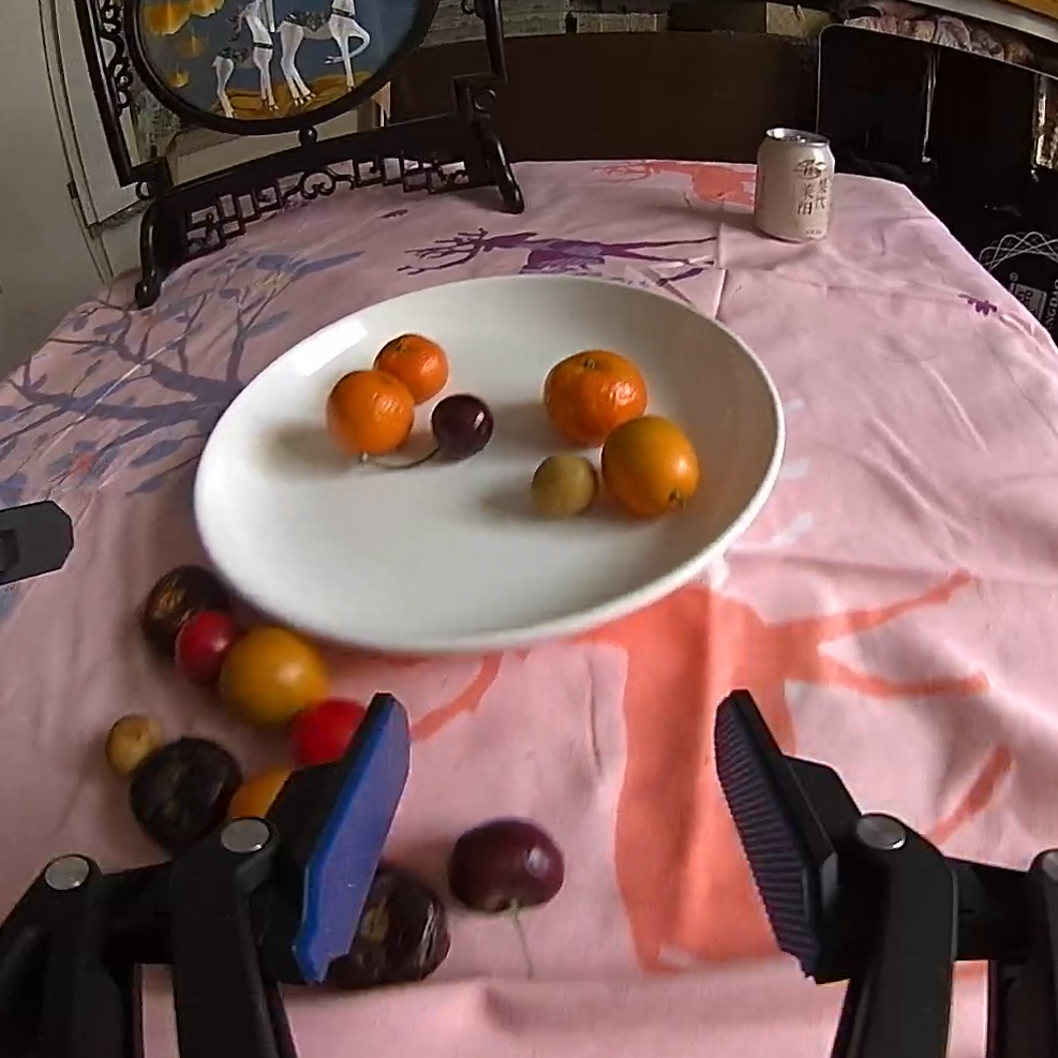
### Please state how far the orange at pixel (650, 465) has to travel left/right, up/down and forward/back, in directions relative to the camera, to get to the dark cherry at pixel (507, 867). Answer in meters. Count right and down and forward as positive. Answer in JSON.
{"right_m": -0.046, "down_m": 0.112, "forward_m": -0.086}

### Imagine someone sliding the orange at pixel (650, 465) over to the dark wrinkled fruit at pixel (179, 789). Right or left, in the image? Answer in JSON.
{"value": "left"}

### To place the white plate at pixel (435, 557) at the dark cherry, would a person move it down or up in the picture? Answer in JSON.
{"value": "down"}

### relative to the orange at pixel (650, 465), is the white plate at pixel (435, 557) left or right in the picture? Answer in JSON.
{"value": "left"}

### Quick one: the orange at pixel (650, 465) wider than 0.02m? Answer in JSON.
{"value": true}

### quick one: in the image, would the dark wrinkled fruit at pixel (179, 789) go down or up to get to the orange at pixel (650, 465)? Answer in JSON.
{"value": "up"}

### Thinking about the white plate at pixel (435, 557), would the dark wrinkled fruit at pixel (179, 789) need to go farther away from the camera or closer to the camera to end up in the same spot? Answer in JSON.
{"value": "farther"}

